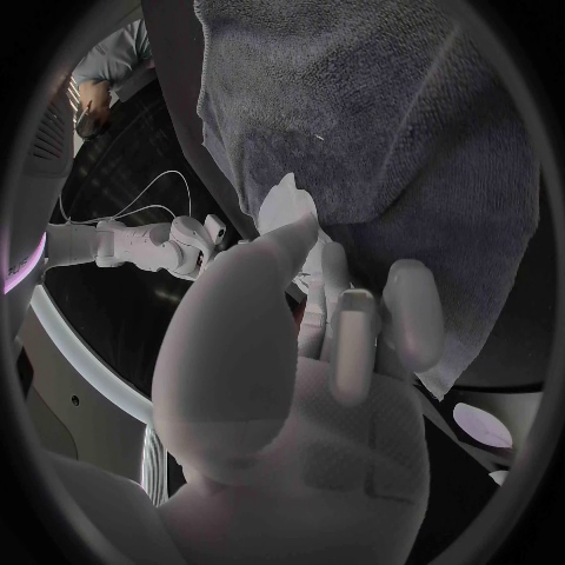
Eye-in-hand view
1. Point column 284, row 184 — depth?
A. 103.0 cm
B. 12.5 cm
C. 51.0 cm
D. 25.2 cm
B
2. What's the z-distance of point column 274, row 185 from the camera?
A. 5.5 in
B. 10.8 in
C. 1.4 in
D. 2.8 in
A
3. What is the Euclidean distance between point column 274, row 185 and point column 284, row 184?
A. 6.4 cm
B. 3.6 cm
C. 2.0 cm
C
